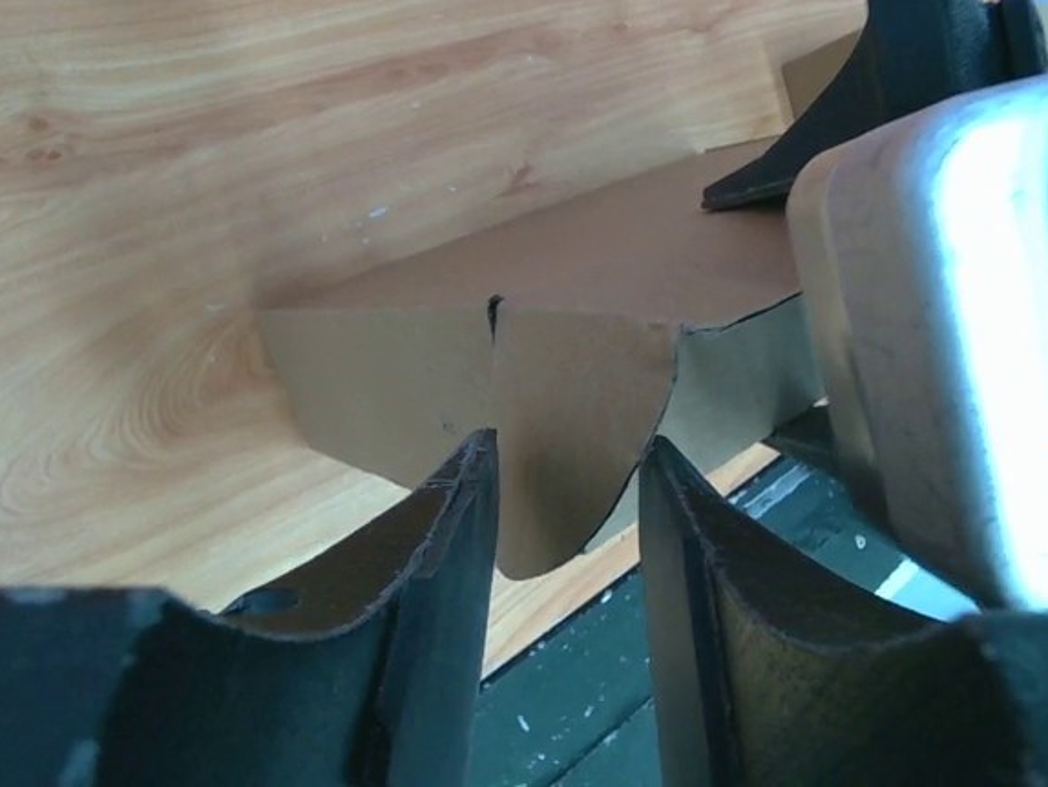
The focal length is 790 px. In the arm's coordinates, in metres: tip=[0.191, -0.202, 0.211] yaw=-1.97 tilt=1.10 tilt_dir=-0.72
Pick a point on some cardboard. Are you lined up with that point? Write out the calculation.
Cardboard: pixel (590, 329)
Where the gripper would land if lowered straight down: (567, 448)
Offset right in the image ≈ -0.005 m (as if seen from straight overhead; perspective puts the point's pixel right of the landing spot)
Offset up in the image ≈ 0.021 m
Image right, in the arm's axes = (cos(yaw), sin(yaw)) = (cos(-1.97), sin(-1.97)) = (-0.389, -0.921)
Image up, in the arm's axes = (-sin(yaw), cos(yaw)) = (0.921, -0.389)
Move = offset right · image right + offset up · image up = -0.005 · (-0.389, -0.921) + 0.021 · (0.921, -0.389) = (0.021, -0.004) m
New position = tip + move = (0.191, -0.202) + (0.021, -0.004) = (0.212, -0.206) m
Length of the move = √(0.021² + (-0.004)²) = 0.021 m
Lined up (within 0.02 m)? 0.021 ≥ 0.02, so no
